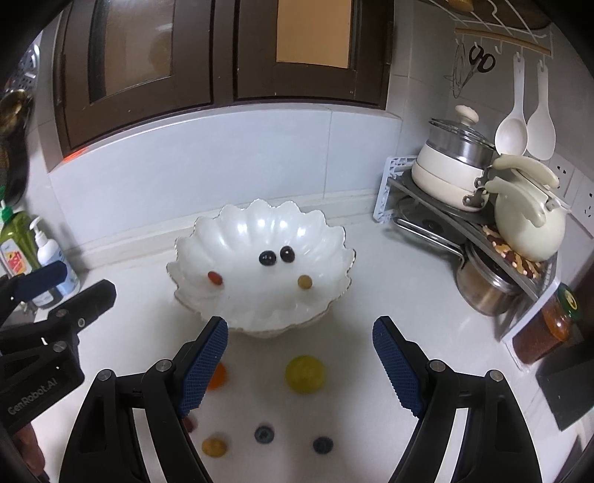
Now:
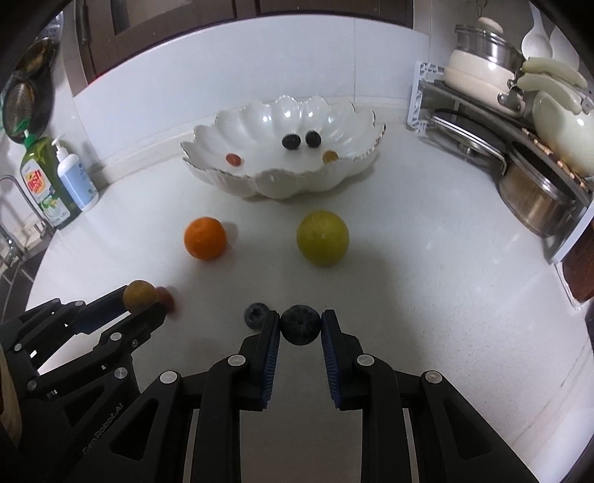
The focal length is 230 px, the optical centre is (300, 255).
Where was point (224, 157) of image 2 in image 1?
[205, 275]
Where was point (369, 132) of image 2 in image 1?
[340, 252]
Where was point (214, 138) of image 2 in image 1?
[195, 253]
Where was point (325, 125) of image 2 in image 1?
[297, 236]
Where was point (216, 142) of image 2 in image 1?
[197, 258]
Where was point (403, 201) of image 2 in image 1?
[368, 320]
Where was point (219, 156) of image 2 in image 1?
[201, 275]
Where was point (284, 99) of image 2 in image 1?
[259, 203]
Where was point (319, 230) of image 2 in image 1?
[303, 375]
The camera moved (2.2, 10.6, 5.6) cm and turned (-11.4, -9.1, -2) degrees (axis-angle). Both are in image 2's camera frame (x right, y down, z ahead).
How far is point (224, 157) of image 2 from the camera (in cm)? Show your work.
Match in image 1: (205, 275)
Lens distortion: too large to triangulate
Depth by eye: about 32.6 cm
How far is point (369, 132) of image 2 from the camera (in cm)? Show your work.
Match in image 1: (340, 252)
Lens distortion: too large to triangulate
Depth by eye: about 28.2 cm
